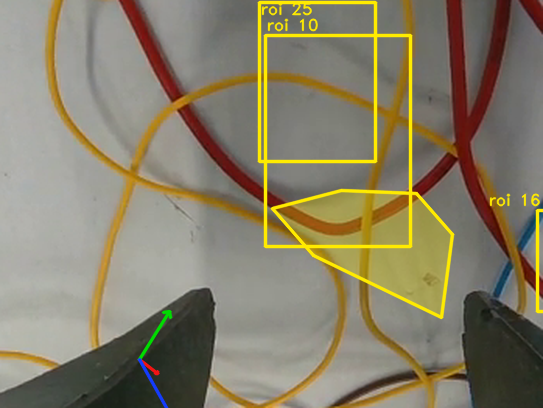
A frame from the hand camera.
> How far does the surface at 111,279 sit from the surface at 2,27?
Around 7.2 cm
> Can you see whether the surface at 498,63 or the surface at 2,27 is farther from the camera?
The surface at 2,27
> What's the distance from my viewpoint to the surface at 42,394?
Around 8.7 cm
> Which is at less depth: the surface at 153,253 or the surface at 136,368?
The surface at 136,368
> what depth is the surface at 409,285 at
Around 16.0 cm
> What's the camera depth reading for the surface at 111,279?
Around 18.3 cm
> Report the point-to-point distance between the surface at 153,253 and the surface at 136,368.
Around 8.1 cm
